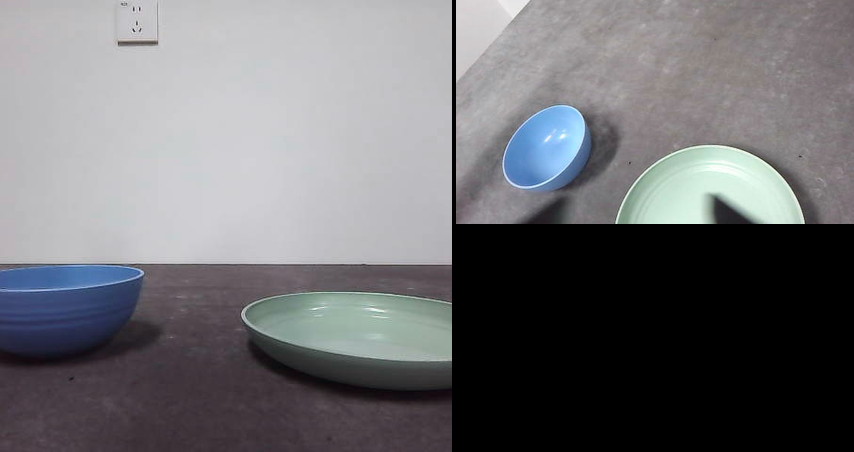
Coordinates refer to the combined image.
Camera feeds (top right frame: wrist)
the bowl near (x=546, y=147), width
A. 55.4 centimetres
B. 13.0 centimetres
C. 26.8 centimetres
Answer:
B
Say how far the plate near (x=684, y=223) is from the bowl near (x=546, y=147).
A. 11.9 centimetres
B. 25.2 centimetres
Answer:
B
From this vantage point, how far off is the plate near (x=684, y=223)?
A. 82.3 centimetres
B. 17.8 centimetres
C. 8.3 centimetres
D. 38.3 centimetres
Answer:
D
